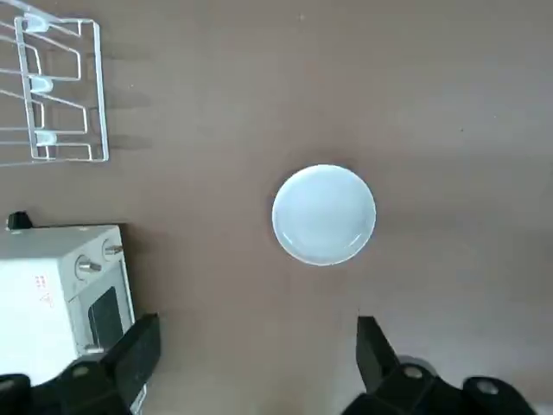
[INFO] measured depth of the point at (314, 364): 0.693 m
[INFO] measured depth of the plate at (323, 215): 0.616 m
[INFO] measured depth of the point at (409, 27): 0.547 m
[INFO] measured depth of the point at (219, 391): 0.713 m
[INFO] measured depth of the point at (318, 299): 0.660 m
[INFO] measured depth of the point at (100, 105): 0.584 m
